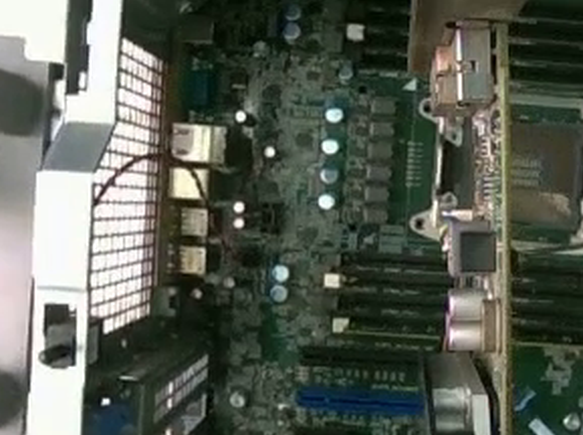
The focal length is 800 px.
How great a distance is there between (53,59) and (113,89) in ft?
0.069

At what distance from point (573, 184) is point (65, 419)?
0.806ft

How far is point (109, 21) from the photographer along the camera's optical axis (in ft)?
0.857

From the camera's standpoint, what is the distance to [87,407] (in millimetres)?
256

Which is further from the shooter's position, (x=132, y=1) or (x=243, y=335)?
(x=243, y=335)

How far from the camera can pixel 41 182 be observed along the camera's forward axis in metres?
0.249

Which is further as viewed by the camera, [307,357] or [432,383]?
[307,357]

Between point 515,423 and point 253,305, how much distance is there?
0.466ft

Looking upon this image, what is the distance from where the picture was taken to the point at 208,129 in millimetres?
362

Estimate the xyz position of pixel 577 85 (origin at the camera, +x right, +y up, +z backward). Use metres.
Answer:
(0.137, 0.064, -0.368)

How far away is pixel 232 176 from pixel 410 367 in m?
0.126

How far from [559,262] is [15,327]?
27.5 centimetres

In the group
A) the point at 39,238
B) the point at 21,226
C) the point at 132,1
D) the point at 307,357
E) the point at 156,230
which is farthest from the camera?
the point at 21,226

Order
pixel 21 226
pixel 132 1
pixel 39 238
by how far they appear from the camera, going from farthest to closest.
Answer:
pixel 21 226 > pixel 132 1 > pixel 39 238

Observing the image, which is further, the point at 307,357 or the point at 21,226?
the point at 21,226

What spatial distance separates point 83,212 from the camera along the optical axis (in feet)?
0.813

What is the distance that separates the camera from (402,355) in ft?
1.241

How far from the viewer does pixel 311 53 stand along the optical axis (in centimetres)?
38.6

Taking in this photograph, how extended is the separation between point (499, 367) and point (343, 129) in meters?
0.250

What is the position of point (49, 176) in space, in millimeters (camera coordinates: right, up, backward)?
(-70, 12, -249)

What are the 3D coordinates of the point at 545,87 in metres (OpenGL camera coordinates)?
(0.122, 0.063, -0.370)

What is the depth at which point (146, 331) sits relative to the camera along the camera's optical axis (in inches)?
13.86

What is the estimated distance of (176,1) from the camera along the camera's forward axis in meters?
0.310
